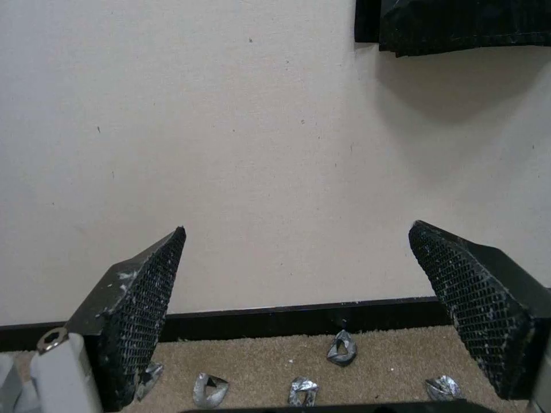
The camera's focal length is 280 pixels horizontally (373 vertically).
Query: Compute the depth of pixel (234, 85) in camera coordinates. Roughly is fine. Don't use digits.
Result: Four hundred twenty-eight millimetres.
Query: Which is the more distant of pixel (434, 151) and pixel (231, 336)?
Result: Pixel (231, 336).
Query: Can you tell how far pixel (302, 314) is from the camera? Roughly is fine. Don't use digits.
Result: Five hundred sixty-three millimetres.
